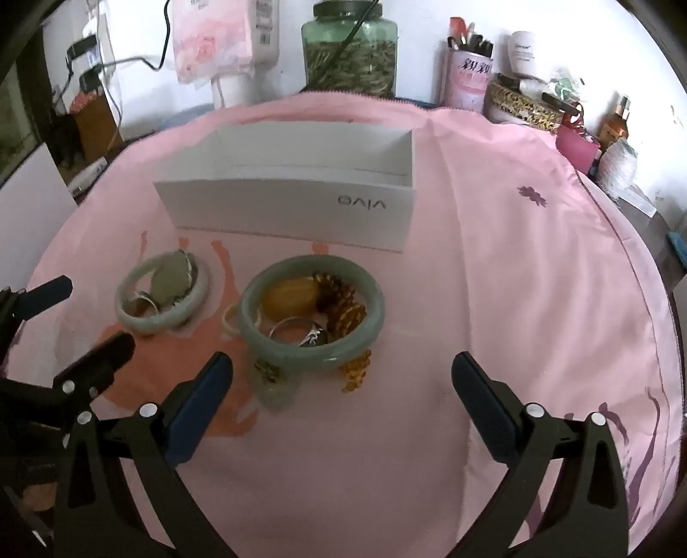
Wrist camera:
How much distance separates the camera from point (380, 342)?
12.8 cm

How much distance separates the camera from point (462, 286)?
14.4 cm

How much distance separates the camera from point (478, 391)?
7.8 cm

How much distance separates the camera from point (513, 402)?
6.4 cm

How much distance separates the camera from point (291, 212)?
15.4 cm

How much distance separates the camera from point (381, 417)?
10.5 cm

